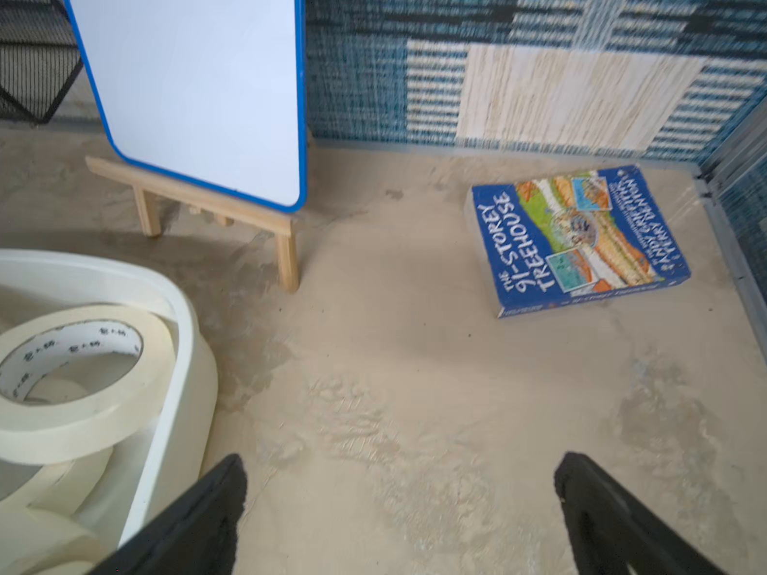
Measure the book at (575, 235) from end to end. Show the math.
Physical size ~ 19.8 cm
Edges: (484, 252), (664, 219)
Apparent size = sqrt((664 - 484)**2 + (252 - 219)**2) = 183 px
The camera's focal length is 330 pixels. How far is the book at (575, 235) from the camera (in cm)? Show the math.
Depth = focal length * physical size / apparent size = 330 * 19.8 / 183 = 35.7 cm
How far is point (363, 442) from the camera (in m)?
0.280
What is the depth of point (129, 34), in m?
0.261
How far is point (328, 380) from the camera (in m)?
0.303
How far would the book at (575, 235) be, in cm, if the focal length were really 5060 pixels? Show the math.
Depth = focal length * physical size / apparent size = 5060 * 19.8 / 183 = 547.5 cm
